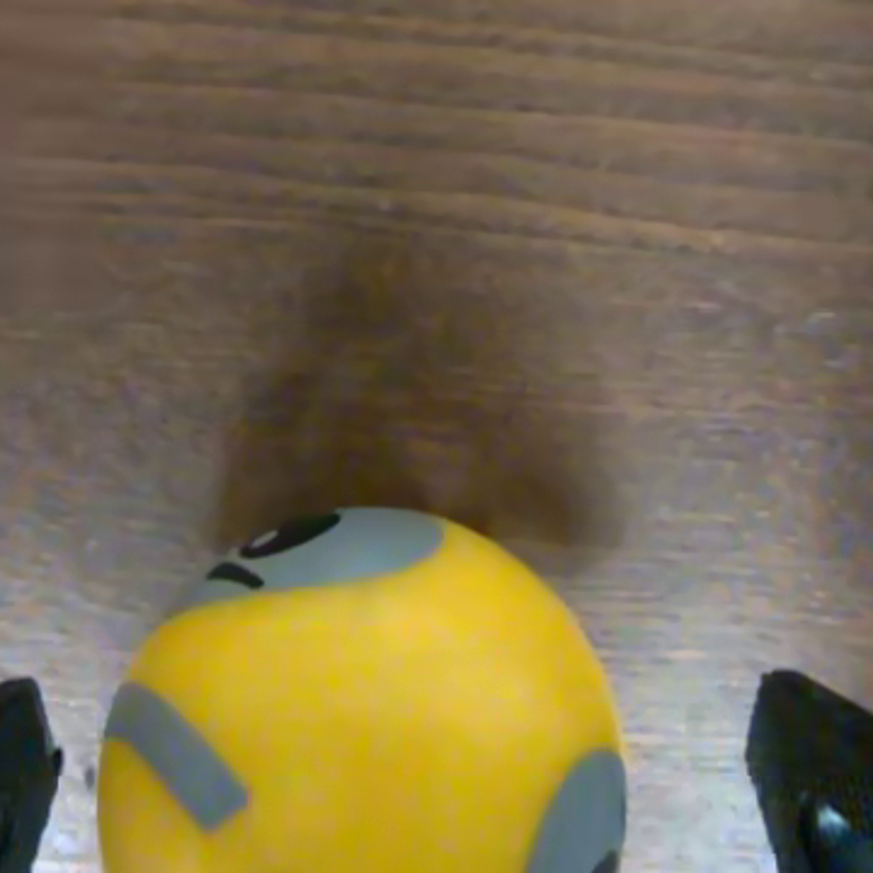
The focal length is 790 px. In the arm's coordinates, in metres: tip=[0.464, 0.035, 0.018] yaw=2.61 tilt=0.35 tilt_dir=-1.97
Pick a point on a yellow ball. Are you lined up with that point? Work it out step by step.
Yellow ball: pixel (357, 704)
Going straight down, the gripper lands at: (403, 717)
Error right in the picture ~ -0.003 m
Error up in the picture ~ 0.012 m
Picture right, in the arm's axes = (cos(yaw), sin(yaw)) = (cos(2.61), sin(2.61)) = (-0.862, 0.507)
Picture up, in the arm's axes = (-sin(yaw), cos(yaw)) = (-0.507, -0.862)
Move = error right * picture right + error up * picture up = -0.003 * (-0.862, 0.507) + 0.012 * (-0.507, -0.862) = (-0.003, -0.012) m
Goal = tip + move = (0.464, 0.035) + (-0.003, -0.012) = (0.461, 0.023) m
Distance to move = sqrt((-0.003)**2 + (-0.012)**2) = 0.012 m
Lined up (within 0.02 m)? 0.012 < 0.02, so yes
